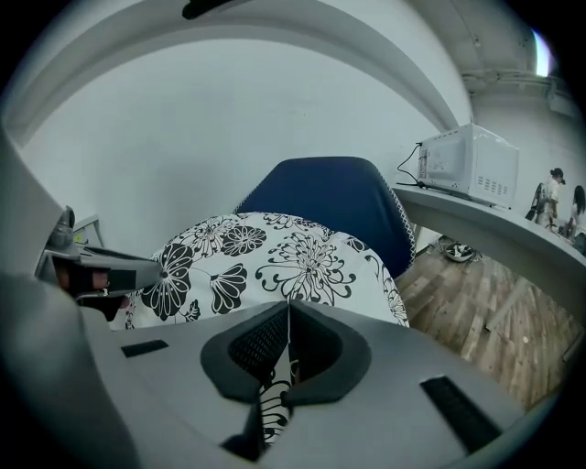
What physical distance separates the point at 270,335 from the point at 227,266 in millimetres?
91

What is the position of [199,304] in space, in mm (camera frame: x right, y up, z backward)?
(-97, -75, -116)

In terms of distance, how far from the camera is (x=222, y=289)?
12.5 centimetres

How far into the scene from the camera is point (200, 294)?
0.398 feet

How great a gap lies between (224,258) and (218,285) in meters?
0.03

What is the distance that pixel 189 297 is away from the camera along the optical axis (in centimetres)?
11.8

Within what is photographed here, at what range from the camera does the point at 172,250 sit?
0.15m

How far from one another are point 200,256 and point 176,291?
50 mm

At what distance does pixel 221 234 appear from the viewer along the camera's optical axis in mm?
179

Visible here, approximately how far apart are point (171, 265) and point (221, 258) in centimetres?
7.0

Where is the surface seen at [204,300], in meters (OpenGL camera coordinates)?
(-0.091, -0.071, -0.119)

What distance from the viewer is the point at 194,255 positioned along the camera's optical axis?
14.9 centimetres

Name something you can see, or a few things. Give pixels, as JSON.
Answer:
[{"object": "microwave", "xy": [471, 166]}]

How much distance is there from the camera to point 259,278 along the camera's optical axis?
5.28 inches

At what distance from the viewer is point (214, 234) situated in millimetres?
179
